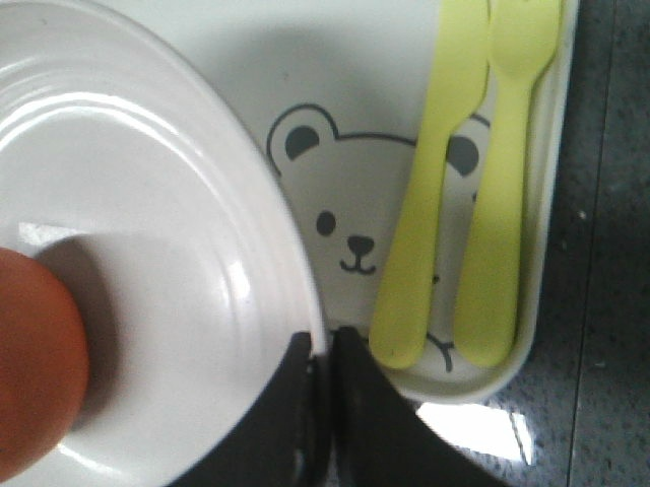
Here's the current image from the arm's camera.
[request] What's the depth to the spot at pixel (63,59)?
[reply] 0.143 m
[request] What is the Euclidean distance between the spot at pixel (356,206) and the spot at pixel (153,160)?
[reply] 0.098 m
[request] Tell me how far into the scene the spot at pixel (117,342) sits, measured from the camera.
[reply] 0.161 m
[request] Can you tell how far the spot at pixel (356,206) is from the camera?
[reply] 0.220 m
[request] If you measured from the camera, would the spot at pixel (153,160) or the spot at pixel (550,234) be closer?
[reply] The spot at pixel (153,160)
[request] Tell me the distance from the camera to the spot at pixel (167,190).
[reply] 0.148 m
